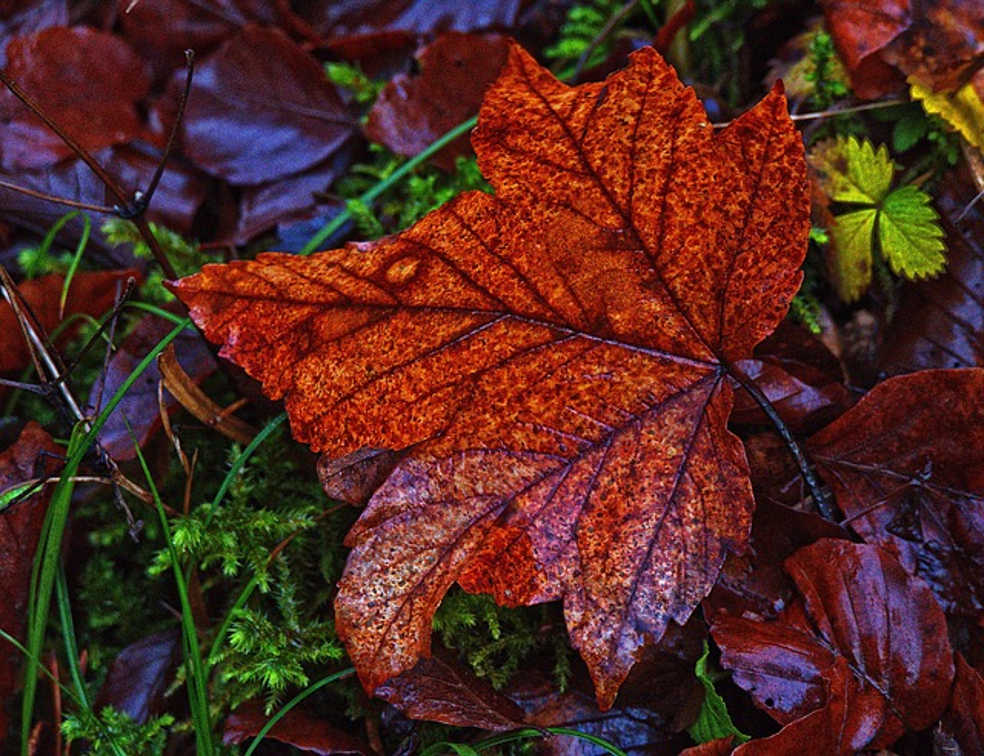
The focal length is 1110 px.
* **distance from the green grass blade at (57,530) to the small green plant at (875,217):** 153 mm
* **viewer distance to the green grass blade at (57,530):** 181 mm
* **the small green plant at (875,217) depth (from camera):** 204 mm
